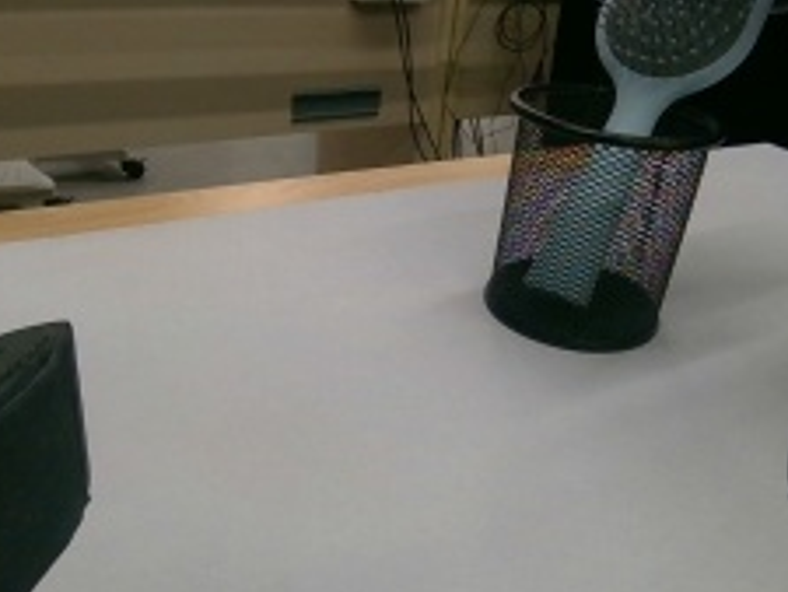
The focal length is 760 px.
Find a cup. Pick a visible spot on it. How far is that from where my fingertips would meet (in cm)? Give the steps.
Where the fingertips would meet: at (419, 355), depth ≈ 11.4 cm
Cup: at (604, 187), depth ≈ 30.2 cm
Ahead = object depth − fingertip depth = 30.2 − 11.4 = 18.8 cm
Right of the fingertips ≈ 8.9 cm
Down from the fingertips ≈ -5.4 cm
Distance = √(ahead² + right² + down²) = √(18.8² + 8.9² + (-5.4)²) = 21.5 cm
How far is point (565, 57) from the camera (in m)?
1.519
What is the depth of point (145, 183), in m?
2.059
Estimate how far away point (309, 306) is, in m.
0.356
